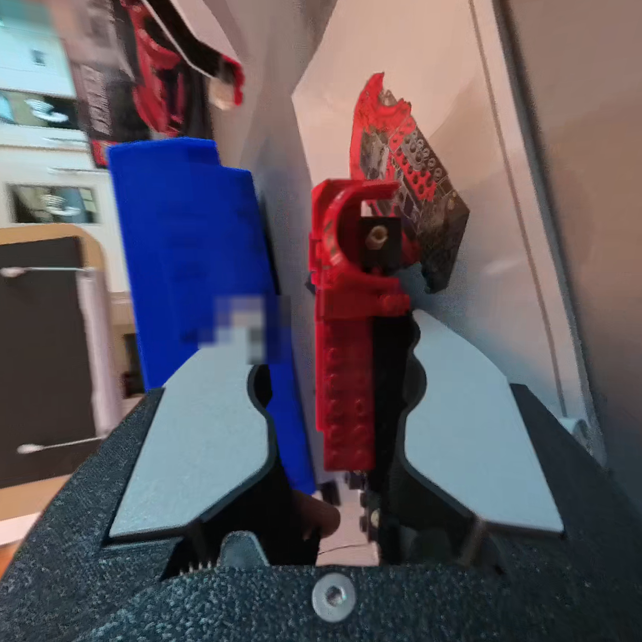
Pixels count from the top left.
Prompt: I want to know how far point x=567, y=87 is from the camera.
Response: I'd say 8.9 centimeters.

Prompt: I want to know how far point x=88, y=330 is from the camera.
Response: I'd say 46.1 centimeters.

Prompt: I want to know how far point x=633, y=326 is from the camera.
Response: I'd say 8.0 centimeters.

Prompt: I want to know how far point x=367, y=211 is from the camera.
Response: I'd say 16.6 centimeters.

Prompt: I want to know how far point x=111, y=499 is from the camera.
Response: I'd say 6.7 centimeters.

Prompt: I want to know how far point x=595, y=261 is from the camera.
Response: I'd say 8.7 centimeters.

